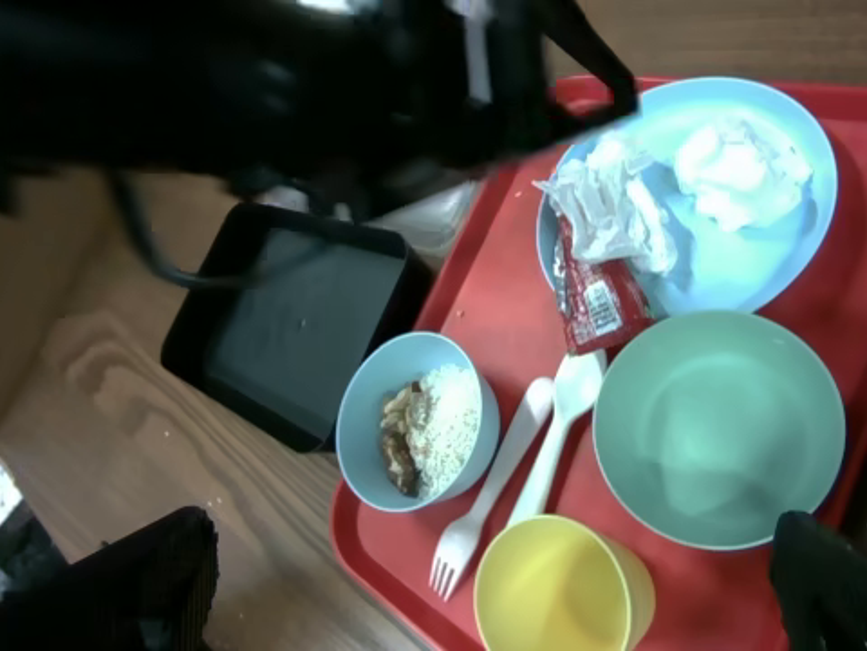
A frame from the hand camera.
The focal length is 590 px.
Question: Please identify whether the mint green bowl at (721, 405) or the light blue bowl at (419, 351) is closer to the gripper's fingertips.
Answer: the mint green bowl

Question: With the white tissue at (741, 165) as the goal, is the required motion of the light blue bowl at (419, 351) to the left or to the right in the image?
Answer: right

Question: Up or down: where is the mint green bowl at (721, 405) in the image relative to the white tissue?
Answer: down

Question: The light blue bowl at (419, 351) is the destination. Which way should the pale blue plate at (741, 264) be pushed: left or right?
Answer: left

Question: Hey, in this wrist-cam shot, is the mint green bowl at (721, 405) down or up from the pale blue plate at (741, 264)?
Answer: down

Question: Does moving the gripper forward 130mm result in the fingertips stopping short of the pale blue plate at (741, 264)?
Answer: yes

